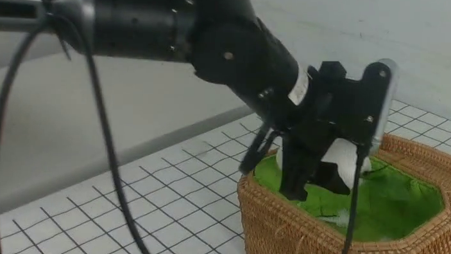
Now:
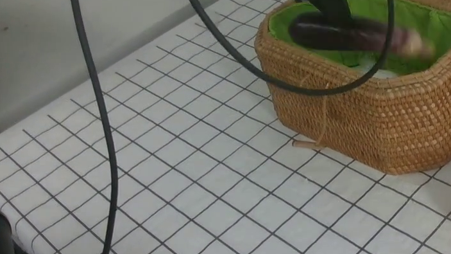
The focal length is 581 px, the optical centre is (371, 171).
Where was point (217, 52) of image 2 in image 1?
[199, 181]
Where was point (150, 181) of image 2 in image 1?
out of view
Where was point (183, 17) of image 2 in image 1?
[172, 141]
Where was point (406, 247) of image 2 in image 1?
out of view
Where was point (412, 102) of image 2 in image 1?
out of view
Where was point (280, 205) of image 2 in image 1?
out of view
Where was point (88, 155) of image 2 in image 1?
out of view
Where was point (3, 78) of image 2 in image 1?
out of view
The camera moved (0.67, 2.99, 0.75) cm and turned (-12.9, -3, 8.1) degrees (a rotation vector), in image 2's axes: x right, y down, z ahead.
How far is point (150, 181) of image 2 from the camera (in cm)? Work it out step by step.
Same point in image 1: out of view, so can't triangulate
Depth ≈ 74.0 cm
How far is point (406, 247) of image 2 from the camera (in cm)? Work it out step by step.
Same point in image 1: out of view, so can't triangulate
Depth ≈ 59.2 cm
